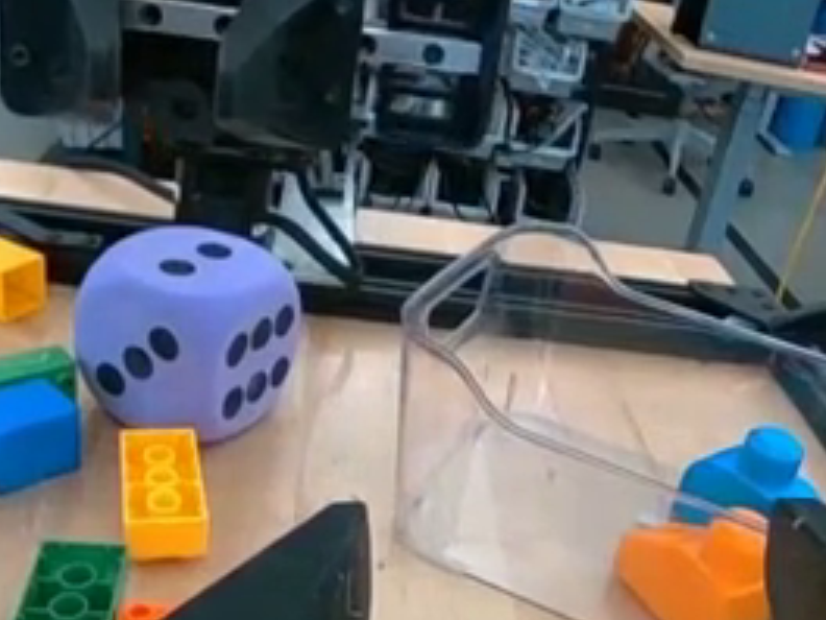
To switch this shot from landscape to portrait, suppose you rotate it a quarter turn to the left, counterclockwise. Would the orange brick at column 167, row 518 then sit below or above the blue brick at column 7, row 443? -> Above.
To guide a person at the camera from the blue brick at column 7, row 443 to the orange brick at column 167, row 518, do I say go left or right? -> Right.
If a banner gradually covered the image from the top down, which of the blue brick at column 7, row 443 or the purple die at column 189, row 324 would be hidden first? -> The purple die.
